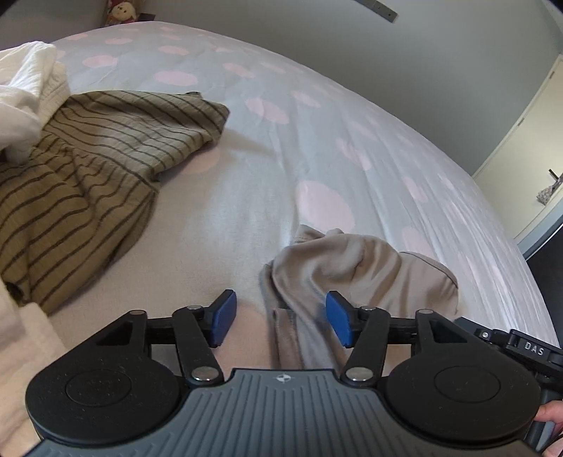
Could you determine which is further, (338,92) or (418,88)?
(418,88)

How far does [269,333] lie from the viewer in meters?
0.150

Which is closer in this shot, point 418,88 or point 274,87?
point 274,87

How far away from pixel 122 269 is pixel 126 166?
74 mm

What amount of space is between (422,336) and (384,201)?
289mm

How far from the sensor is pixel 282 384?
2.22 inches

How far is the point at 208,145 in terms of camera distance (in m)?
0.239

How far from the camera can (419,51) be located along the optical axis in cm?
129.7

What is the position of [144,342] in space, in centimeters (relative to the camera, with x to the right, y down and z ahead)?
(-4.5, 3.5, 7.1)

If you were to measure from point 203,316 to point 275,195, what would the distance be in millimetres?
155

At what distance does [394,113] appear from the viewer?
165.1 cm

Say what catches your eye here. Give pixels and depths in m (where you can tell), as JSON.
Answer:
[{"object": "dotted bedsheet", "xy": [317, 148], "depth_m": 0.343}, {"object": "door", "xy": [528, 141]}, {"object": "brown striped garment", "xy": [88, 169], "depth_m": 0.142}, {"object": "beige garment", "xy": [355, 267], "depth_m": 0.185}]

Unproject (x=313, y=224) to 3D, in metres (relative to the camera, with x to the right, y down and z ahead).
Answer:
(0.028, -0.010, 0.235)

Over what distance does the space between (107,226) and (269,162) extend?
0.179 meters

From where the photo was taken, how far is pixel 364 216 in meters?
0.285

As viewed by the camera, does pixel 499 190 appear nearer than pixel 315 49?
No

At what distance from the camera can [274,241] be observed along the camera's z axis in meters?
0.202

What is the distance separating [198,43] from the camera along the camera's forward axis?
522 mm
